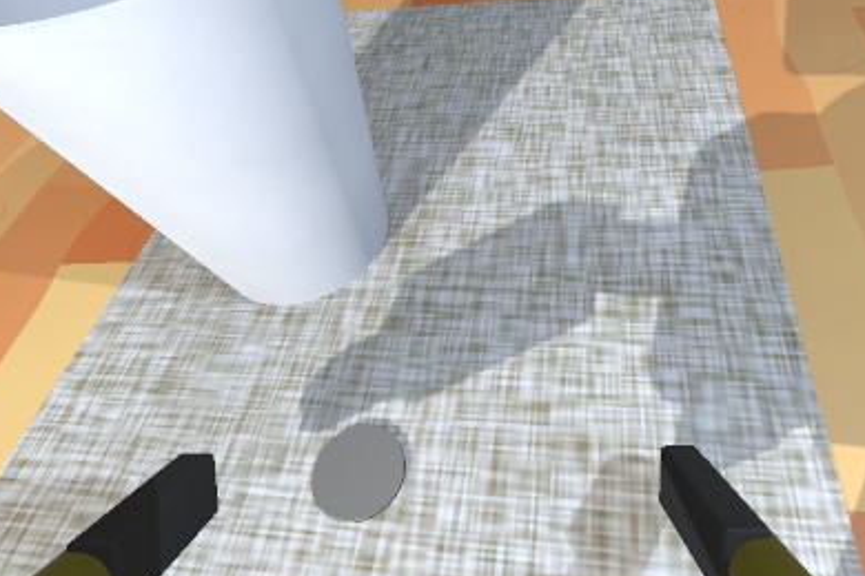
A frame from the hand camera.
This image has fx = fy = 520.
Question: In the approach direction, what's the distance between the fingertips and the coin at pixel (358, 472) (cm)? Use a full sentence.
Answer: Along the gripper's pointing direction, the coin at pixel (358, 472) lies ahead of the fingertips by 1.7cm.

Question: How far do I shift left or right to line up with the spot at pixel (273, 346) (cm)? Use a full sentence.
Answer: The lateral move that lines the hand up with the spot at pixel (273, 346) is 5.4cm to the left.

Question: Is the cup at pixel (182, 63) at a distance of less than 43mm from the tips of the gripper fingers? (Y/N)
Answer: N

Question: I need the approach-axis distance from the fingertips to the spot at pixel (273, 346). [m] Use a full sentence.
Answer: Only counting the approach direction, the spot at pixel (273, 346) is forward of the fingertip plane by 0.049m.

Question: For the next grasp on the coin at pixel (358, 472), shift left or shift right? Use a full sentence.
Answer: From the hand's current position, the coin at pixel (358, 472) is to the left.

